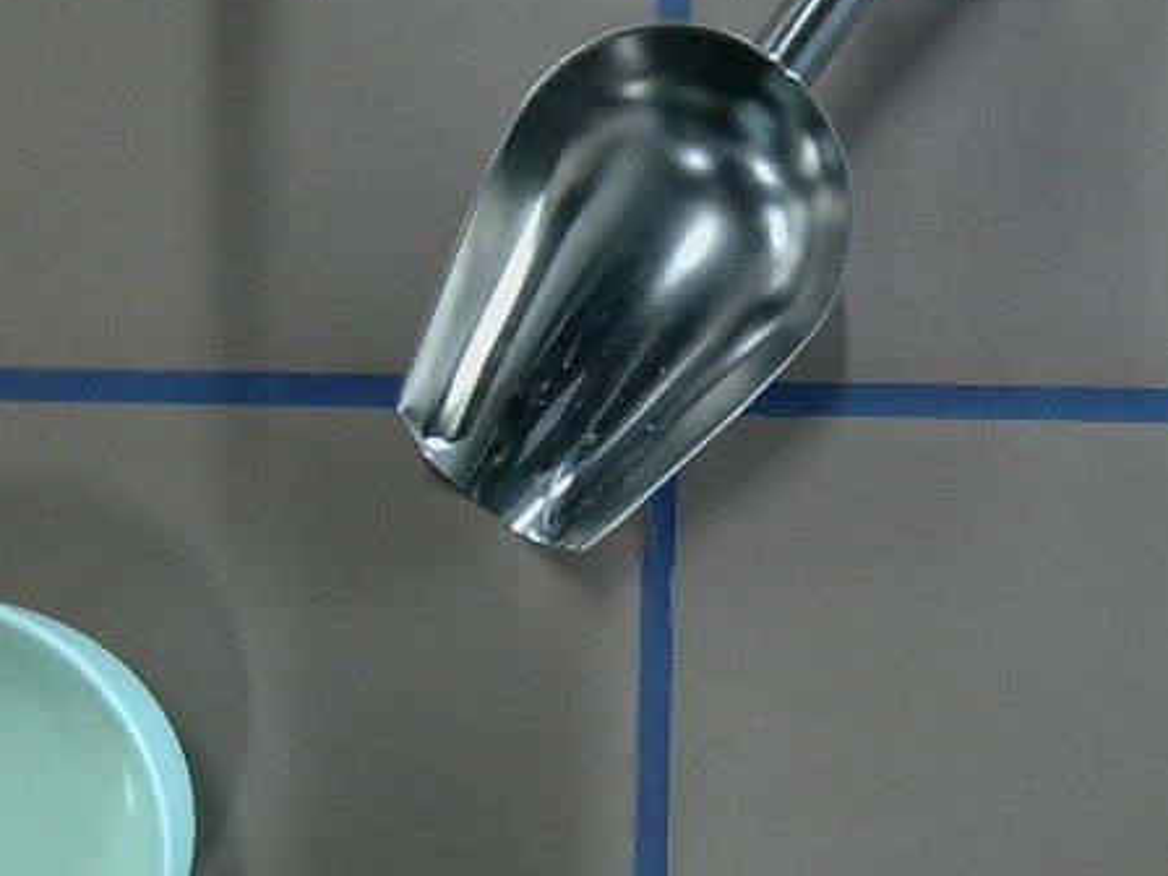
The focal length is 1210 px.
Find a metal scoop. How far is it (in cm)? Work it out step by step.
Pixel: (629, 394)
Opposite edges: (505, 133), (842, 261)
Span in the image = √((842 − 505)² + (261 − 133)²) = 360 px
Real span ≈ 9.5 cm
Depth = focal length × real span ÷ span in the image = 1210 × 9.5 ÷ 360 = 31.9 cm
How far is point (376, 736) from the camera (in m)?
0.364
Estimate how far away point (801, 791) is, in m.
0.358
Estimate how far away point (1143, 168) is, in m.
0.348
